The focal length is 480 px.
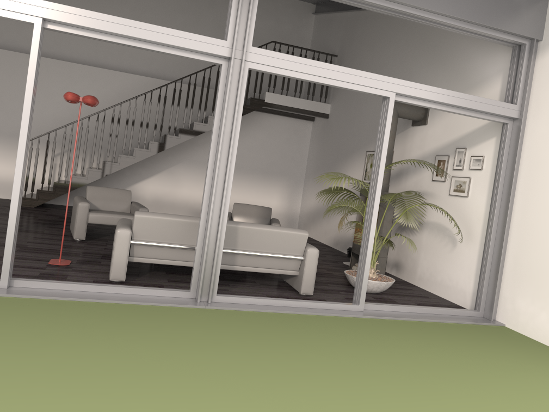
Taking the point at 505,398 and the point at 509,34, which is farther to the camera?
the point at 509,34

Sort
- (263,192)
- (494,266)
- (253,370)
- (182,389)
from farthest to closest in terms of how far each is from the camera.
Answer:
(263,192), (494,266), (253,370), (182,389)

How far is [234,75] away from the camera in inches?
168

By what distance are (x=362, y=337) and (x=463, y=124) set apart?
3.45 meters

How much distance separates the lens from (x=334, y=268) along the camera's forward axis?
728 centimetres

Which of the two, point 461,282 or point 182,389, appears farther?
point 461,282

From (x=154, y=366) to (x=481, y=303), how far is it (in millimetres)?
3848

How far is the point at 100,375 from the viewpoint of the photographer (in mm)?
2709

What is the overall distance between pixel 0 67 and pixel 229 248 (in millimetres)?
7623

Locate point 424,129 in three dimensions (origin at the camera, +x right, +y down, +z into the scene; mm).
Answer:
(2195, -1126, 7033)

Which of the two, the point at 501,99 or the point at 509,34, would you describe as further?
the point at 501,99

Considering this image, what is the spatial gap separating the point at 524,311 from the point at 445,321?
2.65 feet

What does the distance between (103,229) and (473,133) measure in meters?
5.70

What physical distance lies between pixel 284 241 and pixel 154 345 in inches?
83.9

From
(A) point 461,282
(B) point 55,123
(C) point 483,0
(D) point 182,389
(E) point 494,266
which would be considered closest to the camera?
(D) point 182,389

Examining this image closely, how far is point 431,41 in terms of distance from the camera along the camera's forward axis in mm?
7093

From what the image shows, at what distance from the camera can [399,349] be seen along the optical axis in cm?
390

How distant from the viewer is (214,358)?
3.18 meters

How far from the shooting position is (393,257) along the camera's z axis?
746 centimetres

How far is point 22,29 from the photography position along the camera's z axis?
10.6 meters

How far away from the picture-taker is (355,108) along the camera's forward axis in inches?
370

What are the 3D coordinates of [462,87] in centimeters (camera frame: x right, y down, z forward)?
(247, -156, 629)

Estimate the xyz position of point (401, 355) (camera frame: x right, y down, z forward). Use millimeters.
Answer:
(977, 1152, 3759)
